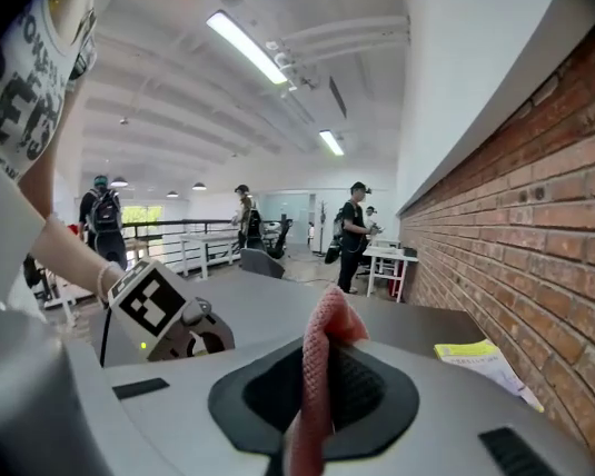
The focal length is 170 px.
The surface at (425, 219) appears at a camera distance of 139.5 centimeters.
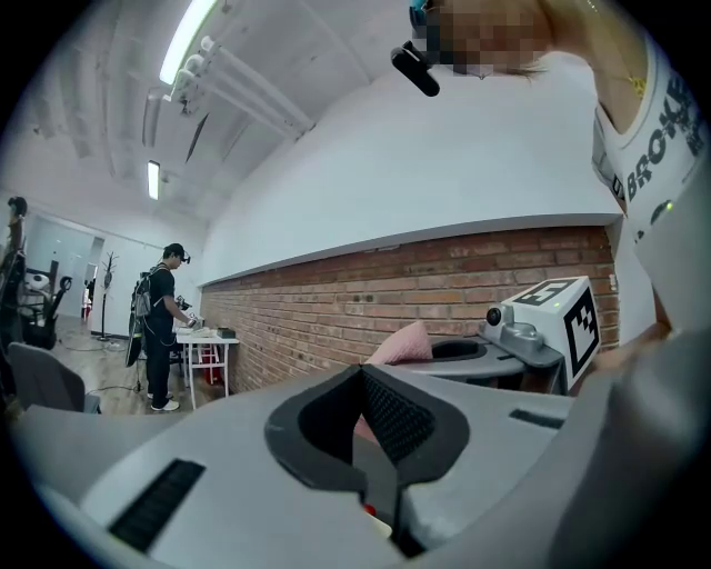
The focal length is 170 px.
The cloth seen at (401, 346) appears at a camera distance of 12.4 centimeters.
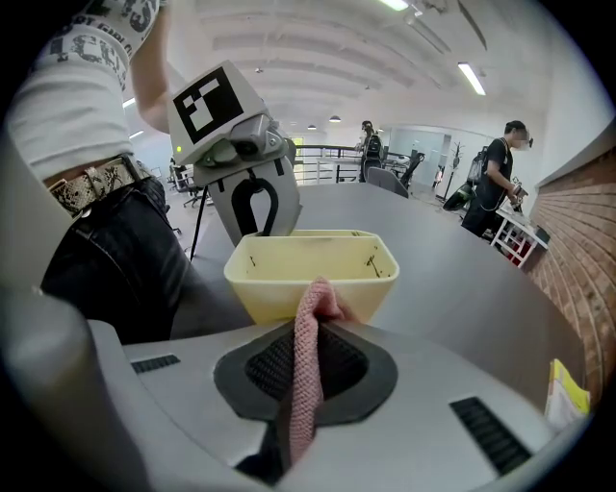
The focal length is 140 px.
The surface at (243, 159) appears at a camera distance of 11.5 centimeters.
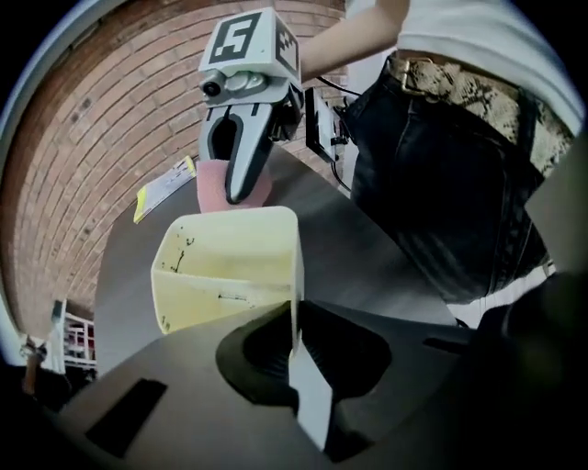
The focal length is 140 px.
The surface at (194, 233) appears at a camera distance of 13.0 centimeters.
